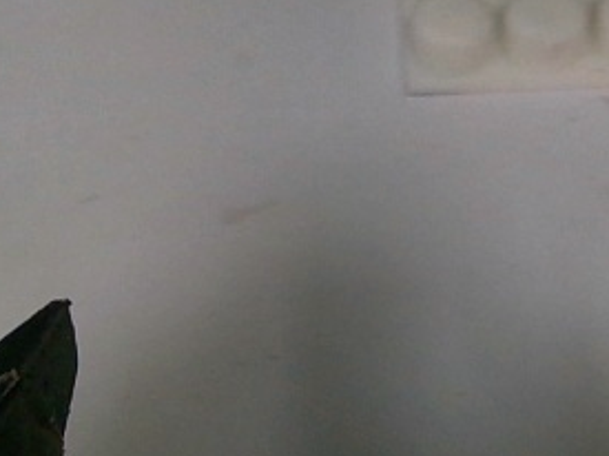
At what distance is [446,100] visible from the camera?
0.30 meters

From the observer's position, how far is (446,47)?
295 mm

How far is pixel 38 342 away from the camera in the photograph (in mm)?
92

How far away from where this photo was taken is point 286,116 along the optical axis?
29.8 centimetres

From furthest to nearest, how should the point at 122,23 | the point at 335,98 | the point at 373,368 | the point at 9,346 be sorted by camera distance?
the point at 122,23
the point at 335,98
the point at 373,368
the point at 9,346

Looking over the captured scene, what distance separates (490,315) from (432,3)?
0.11 metres

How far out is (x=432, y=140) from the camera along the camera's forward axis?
290 millimetres

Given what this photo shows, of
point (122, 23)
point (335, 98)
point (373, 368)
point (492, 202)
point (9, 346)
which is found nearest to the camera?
point (9, 346)

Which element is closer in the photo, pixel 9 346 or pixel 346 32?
pixel 9 346

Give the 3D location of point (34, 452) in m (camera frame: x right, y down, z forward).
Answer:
(-0.027, 0.022, 0.093)

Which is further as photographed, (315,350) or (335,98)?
(335,98)

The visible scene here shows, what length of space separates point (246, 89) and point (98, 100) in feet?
0.17

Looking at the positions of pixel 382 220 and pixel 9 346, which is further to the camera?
pixel 382 220

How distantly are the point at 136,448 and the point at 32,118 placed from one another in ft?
0.40

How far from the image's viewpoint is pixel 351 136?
0.960 ft

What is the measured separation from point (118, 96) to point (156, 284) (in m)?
0.07

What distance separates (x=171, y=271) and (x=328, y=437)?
0.07 meters

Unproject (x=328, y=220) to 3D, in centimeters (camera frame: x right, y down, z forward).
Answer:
(0.8, -0.3, 27.8)

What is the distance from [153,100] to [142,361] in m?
0.09

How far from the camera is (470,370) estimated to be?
0.822 feet

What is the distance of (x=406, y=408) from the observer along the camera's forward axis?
247mm

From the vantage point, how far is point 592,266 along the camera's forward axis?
10.35 inches

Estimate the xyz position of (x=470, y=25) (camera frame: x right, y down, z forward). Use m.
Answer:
(0.057, -0.070, 0.296)
